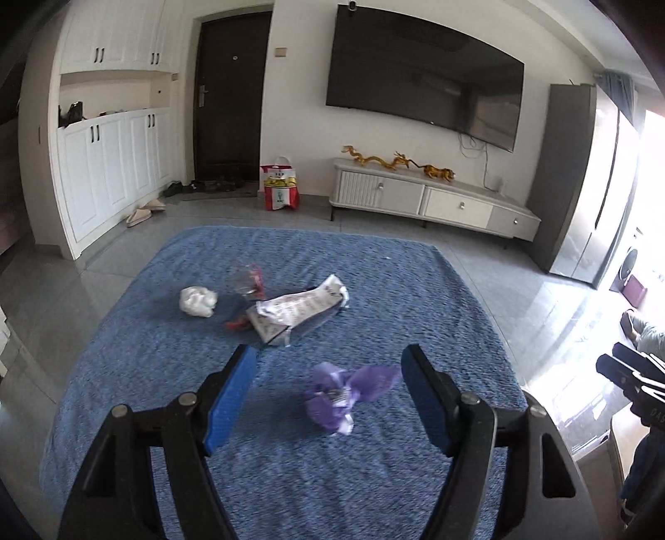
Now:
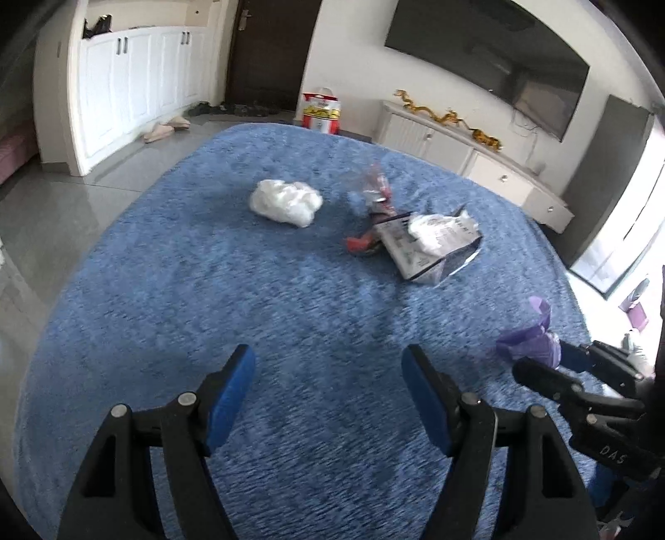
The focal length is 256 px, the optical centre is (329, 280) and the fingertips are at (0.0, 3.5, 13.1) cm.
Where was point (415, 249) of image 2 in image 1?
[270, 323]
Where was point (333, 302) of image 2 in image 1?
[216, 362]
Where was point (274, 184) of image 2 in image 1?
[189, 291]
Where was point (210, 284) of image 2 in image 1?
[155, 356]
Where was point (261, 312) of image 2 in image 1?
[178, 370]
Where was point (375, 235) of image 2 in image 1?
[246, 317]
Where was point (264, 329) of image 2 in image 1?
[178, 378]
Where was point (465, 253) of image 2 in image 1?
[324, 315]
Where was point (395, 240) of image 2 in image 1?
[258, 318]
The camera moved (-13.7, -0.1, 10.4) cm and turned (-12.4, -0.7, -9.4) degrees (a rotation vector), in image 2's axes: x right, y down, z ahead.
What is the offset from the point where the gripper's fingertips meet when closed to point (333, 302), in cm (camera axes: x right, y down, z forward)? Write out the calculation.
Match in image 1: (216, 362)
Lens distortion: too large to triangulate
Estimated depth ≈ 17.0 cm
Right of the camera = (x - centre x) · depth / focal length = (333 - 329) · 17.0 / 256 = 0.3 cm
Down from the camera = (y - centre y) · depth / focal length = (302 - 280) · 17.0 / 256 = 1.5 cm
From the fingertips = (right, down, depth) - fingertips = (0.3, 1.5, 17.0) - (0.0, 3.5, 13.1) = (0.3, -2.0, 3.9) cm
Between the fingers? no
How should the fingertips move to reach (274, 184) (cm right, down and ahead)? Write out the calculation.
Match in image 1: (189, 291)
Lens distortion: too large to triangulate
Estimated depth ≈ 20.3 cm
Right of the camera ≈ -4.6 cm
Down from the camera ≈ -8.1 cm
From the fingertips = (right, down, depth) - fingertips = (-4.6, -8.1, 20.3) - (0.0, 3.5, 13.1) = (-4.6, -11.6, 7.2) cm
Between the fingers? no
